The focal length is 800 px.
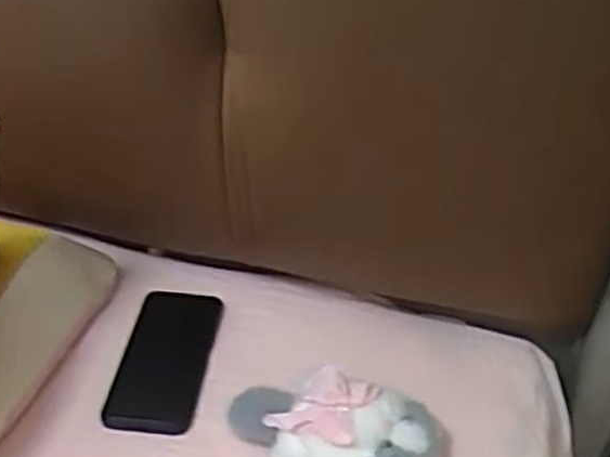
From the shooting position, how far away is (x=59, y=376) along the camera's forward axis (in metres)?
0.70

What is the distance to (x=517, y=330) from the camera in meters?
0.82

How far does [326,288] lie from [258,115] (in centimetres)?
28.6

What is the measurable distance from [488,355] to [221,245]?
0.936 feet

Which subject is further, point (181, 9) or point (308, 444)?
point (308, 444)

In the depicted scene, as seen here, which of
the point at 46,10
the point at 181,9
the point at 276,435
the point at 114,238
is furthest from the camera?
the point at 114,238

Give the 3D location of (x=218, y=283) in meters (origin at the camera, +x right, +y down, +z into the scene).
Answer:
(-0.093, 0.059, 0.855)

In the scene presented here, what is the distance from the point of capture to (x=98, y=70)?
2.019ft

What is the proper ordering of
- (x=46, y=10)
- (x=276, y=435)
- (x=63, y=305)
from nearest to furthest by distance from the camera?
(x=46, y=10) < (x=276, y=435) < (x=63, y=305)

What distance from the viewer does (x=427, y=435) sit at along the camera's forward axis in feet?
2.08

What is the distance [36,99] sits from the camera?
70.7cm

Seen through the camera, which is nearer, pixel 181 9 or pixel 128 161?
pixel 181 9

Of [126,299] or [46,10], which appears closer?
[46,10]

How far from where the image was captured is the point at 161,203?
0.78 meters

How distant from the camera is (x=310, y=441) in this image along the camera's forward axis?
625 mm

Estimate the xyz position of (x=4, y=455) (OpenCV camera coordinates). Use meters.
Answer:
(-0.247, 0.187, 0.653)

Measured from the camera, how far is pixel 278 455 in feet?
2.09

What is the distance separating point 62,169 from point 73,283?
0.369 feet

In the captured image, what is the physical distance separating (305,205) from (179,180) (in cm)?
11.8

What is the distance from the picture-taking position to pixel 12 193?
2.810 feet

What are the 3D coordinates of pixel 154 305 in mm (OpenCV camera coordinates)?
(-152, 78, 807)

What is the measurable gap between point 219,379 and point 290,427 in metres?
0.12

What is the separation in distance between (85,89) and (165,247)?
0.24 m
